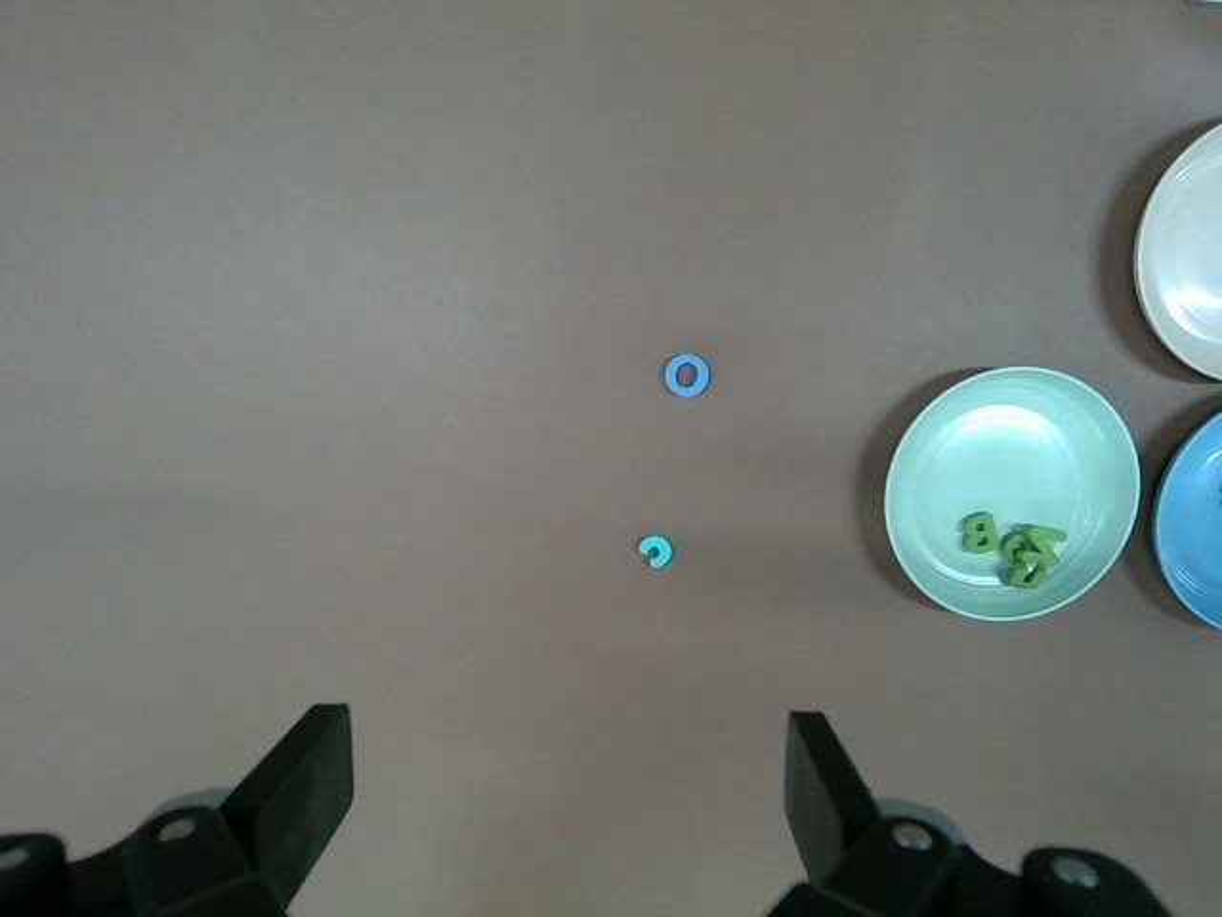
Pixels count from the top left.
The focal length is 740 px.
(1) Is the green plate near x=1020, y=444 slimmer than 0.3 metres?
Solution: yes
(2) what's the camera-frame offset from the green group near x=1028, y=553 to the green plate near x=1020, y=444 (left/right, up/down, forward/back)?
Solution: 0.007 metres to the left, 0.086 metres up and 0.002 metres back
